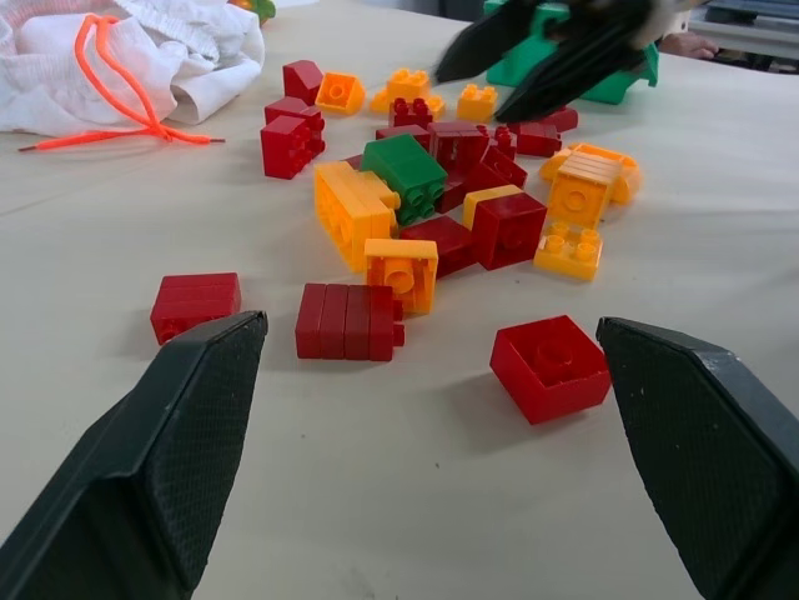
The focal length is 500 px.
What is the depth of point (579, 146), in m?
0.333
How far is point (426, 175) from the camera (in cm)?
26.8
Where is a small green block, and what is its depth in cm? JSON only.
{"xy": [397, 159], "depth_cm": 27.4}
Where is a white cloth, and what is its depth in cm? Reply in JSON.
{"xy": [192, 53], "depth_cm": 40.3}
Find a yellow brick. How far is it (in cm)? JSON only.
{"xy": [403, 265], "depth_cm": 20.9}
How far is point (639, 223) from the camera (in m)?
0.317
